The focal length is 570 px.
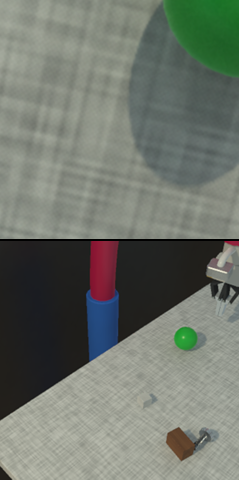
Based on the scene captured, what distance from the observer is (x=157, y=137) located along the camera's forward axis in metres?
0.221

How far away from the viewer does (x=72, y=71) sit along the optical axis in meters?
0.215

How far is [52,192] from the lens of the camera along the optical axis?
0.736 feet

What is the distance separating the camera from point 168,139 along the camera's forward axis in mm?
221

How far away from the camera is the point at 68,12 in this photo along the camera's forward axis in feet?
0.693

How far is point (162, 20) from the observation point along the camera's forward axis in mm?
212
